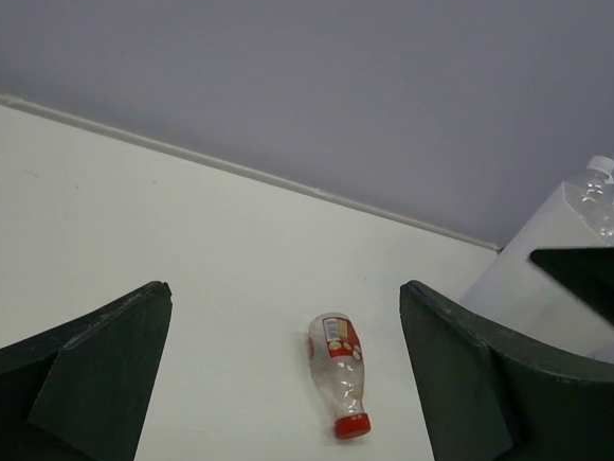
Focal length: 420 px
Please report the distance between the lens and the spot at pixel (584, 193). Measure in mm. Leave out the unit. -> 593
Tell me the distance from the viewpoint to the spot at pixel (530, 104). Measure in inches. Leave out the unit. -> 31.0
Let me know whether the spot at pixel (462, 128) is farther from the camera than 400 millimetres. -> Yes.
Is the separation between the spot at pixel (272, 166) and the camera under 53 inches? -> Yes.
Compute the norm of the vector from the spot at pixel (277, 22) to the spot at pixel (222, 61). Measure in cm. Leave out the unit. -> 10.5
